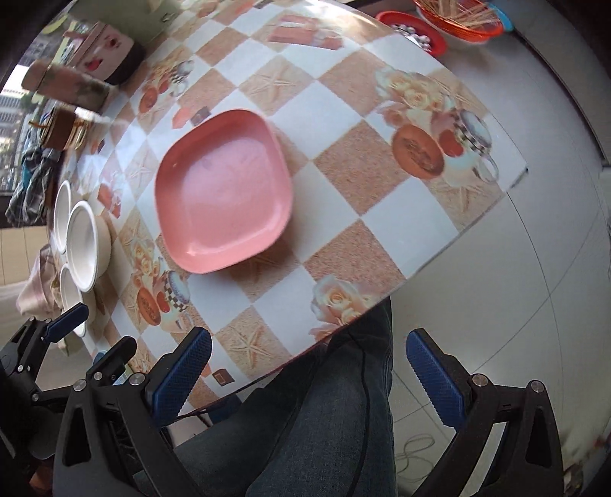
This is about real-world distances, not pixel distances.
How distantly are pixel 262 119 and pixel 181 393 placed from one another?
0.21 metres

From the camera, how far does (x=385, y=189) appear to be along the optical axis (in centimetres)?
19.0

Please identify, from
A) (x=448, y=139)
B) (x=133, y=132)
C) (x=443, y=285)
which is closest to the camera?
(x=448, y=139)

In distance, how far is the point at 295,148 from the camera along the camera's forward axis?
0.20 metres

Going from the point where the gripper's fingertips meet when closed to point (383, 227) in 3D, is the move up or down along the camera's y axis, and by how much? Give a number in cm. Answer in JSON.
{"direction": "up", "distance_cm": 6.6}

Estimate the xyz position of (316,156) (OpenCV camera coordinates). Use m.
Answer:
(0.008, -0.094, 0.197)

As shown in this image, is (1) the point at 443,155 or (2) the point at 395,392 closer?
(1) the point at 443,155

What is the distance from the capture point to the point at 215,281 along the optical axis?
232 mm

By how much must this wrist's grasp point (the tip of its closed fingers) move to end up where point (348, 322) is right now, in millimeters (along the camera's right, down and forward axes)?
(36, 20, 81)

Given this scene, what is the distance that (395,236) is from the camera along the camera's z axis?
0.634ft

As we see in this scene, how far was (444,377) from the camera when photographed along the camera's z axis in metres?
0.07

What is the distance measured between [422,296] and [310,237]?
2.126 feet

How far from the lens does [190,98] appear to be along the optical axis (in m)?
0.21

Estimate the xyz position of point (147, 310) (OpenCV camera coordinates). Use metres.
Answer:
(-0.215, 0.066, 0.260)

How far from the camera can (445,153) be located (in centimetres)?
17.3

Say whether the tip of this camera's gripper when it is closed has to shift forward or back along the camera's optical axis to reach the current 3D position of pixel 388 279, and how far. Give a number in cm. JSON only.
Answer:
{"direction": "forward", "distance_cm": 7.0}

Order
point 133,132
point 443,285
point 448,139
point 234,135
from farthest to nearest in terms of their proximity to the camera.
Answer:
point 443,285, point 133,132, point 234,135, point 448,139

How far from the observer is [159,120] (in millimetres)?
223

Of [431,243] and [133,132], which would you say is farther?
[133,132]

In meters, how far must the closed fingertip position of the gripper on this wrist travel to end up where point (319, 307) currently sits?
0.09

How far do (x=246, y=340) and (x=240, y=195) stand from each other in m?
0.15

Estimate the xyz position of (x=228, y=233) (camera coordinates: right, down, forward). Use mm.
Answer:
(-77, -27, 221)

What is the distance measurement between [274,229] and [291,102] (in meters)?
0.13

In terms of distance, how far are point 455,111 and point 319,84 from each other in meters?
0.14

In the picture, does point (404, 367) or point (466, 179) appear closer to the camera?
point (466, 179)

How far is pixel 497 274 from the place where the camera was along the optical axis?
0.65m

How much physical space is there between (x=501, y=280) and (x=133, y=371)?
1.07m
